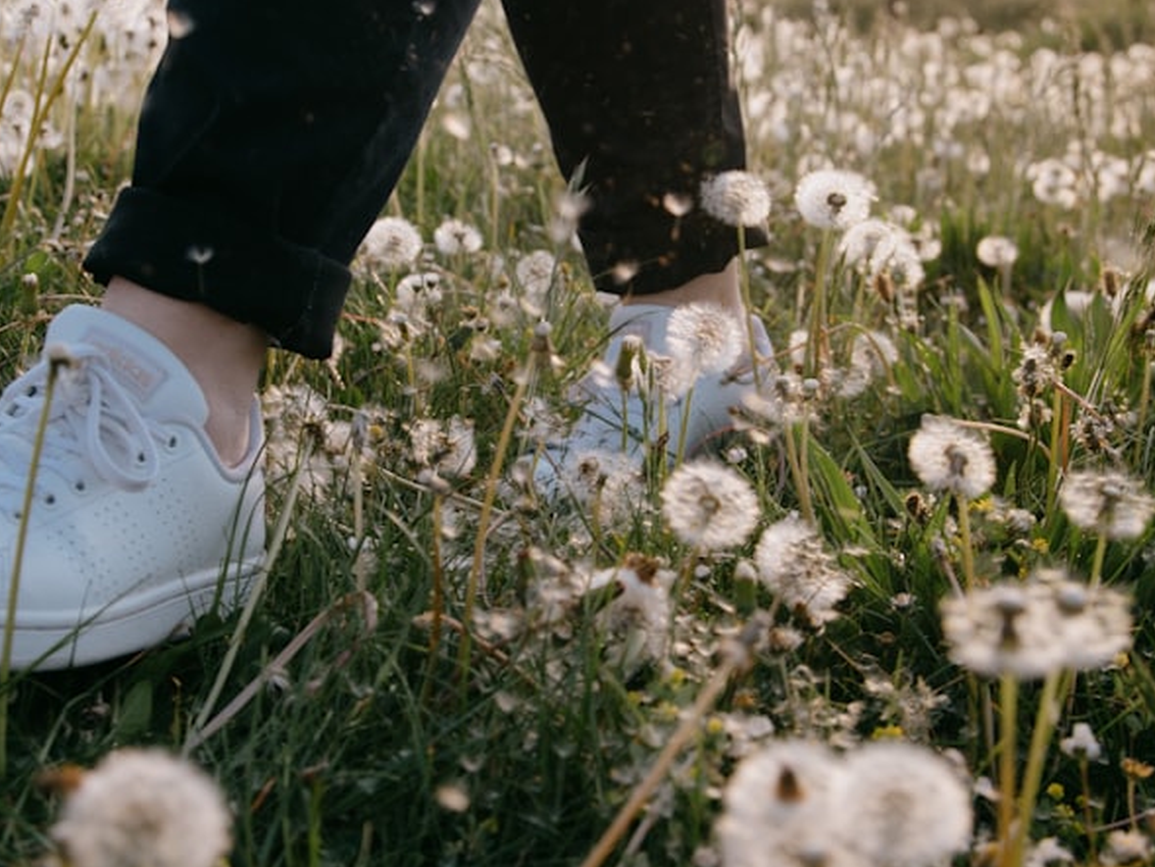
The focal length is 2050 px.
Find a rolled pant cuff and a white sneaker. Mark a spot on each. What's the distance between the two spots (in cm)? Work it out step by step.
Rolled pant cuff: at (222, 269), depth ≈ 99.9 cm
White sneaker: at (77, 536), depth ≈ 100.3 cm
Difference across the image ≈ 14.9 cm
Depth difference = 100.3 - 99.9 = 0.4 cm
Straight-line distance = √(difference across the image² + depth difference²) = √(14.9² + 0.4²) = 14.9 cm
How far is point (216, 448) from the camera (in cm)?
105.2
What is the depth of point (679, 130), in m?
1.307
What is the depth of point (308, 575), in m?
1.074
